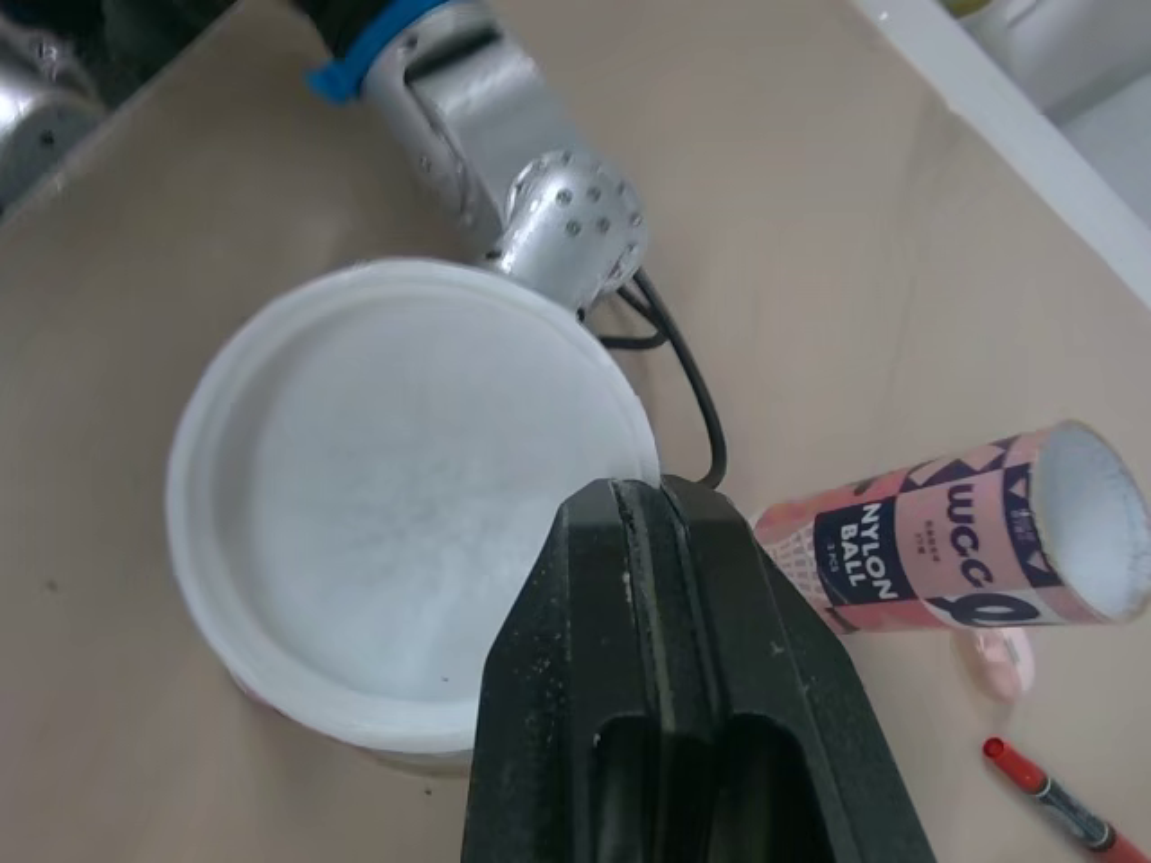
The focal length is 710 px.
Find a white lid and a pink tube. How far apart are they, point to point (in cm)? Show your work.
White lid: at (398, 488), depth ≈ 10.9 cm
Pink tube: at (954, 542), depth ≈ 23.9 cm
Gap in the image plane ≈ 15.7 cm
Depth gap = 23.9 - 10.9 = 13.0 cm
Straight-line distance = √(gap in the image plane² + depth gap²) = √(15.7² + 13.0²) = 20.4 cm
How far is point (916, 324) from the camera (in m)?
0.452
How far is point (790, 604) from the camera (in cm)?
6.7
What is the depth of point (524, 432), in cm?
11.1
